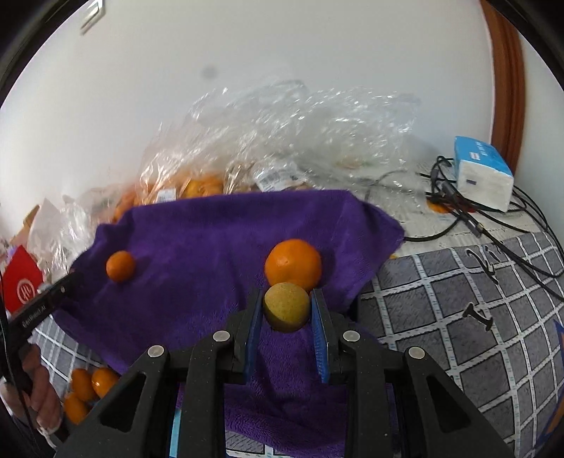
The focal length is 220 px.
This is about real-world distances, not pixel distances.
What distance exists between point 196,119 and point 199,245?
0.676ft

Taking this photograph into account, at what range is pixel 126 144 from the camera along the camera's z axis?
13.38 inches

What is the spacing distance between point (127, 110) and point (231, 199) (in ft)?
1.109

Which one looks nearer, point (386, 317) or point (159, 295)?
point (386, 317)

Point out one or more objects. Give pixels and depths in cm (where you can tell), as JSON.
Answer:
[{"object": "red box", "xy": [21, 282]}, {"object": "purple towel", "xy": [211, 232], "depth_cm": 24.7}, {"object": "round yellow-green fruit", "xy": [286, 307], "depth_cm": 10.4}, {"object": "tissue pack", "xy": [483, 174]}]

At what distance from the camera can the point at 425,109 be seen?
10.65 inches

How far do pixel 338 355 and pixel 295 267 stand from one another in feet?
0.266

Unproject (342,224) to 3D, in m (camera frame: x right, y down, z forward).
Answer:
(0.049, -0.013, 0.185)

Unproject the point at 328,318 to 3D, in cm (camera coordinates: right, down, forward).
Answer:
(1.8, 3.3, 8.7)

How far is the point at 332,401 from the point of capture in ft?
0.336

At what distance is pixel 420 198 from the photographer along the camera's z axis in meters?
0.229

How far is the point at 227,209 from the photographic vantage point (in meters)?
0.242

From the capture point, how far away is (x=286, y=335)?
0.143m

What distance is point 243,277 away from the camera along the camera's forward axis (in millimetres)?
190

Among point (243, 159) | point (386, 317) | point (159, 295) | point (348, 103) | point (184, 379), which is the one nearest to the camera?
point (184, 379)

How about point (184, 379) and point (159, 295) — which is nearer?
point (184, 379)

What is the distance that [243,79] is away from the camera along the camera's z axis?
27.3 cm

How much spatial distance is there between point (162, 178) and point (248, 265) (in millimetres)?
243
